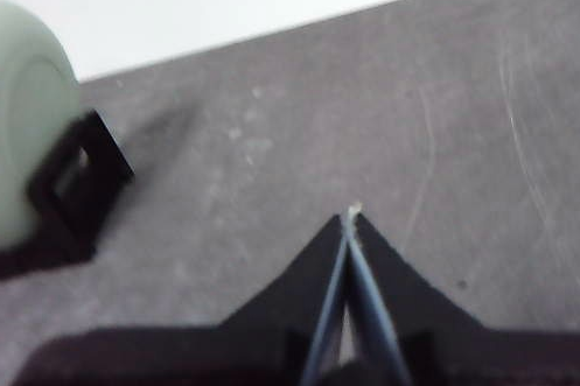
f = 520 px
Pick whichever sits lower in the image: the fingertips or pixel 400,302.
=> Pixel 400,302
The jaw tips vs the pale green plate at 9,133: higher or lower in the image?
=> Lower
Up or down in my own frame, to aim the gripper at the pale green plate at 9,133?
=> Down
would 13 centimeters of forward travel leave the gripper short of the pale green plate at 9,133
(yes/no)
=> Yes
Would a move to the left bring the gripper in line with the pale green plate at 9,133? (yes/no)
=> Yes
